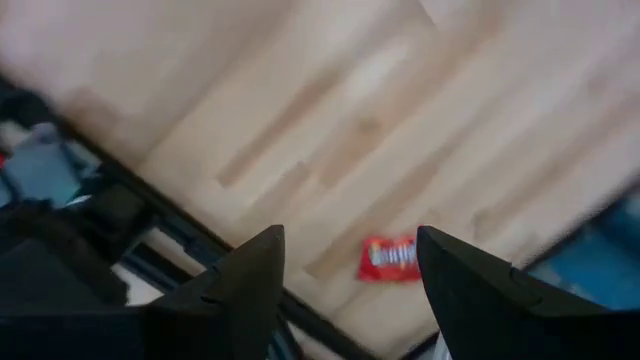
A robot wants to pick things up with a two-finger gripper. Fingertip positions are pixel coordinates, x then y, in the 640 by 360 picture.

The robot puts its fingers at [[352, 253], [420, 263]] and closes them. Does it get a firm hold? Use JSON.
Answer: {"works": true}

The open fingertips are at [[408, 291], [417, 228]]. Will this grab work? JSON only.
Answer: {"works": false, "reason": "slips"}

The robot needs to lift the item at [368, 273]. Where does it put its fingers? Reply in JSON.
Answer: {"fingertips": [[379, 291], [394, 224]]}

